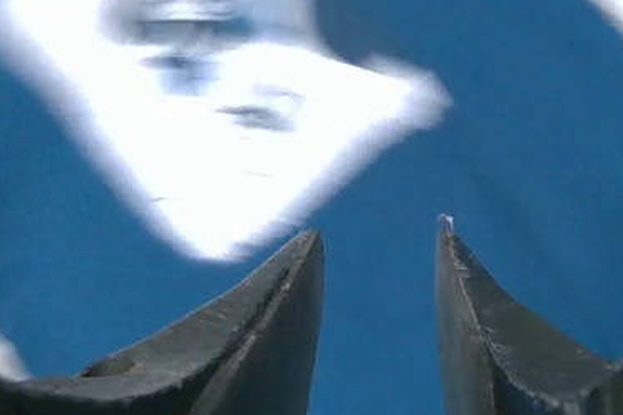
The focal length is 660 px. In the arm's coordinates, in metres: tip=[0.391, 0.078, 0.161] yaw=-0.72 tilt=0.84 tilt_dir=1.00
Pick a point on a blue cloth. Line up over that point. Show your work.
Blue cloth: pixel (581, 179)
Going straight down, the gripper lands at: (447, 193)
Gap right in the image ~ 0.057 m
Gap up in the image ~ 0.006 m
Image right, in the arm's axes = (cos(yaw), sin(yaw)) = (cos(-0.72), sin(-0.72)) = (0.752, -0.659)
Image up, in the arm's axes = (-sin(yaw), cos(yaw)) = (0.659, 0.752)
Move = gap right * image right + gap up * image up = 0.057 * (0.752, -0.659) + 0.006 * (0.659, 0.752) = (0.047, -0.033) m
New position = tip + move = (0.391, 0.078) + (0.047, -0.033) = (0.438, 0.045) m
Length of the move = sqrt(0.047**2 + (-0.033)**2) = 0.057 m
Already lined up (within 0.02 m)? 0.057 >= 0.02, so no
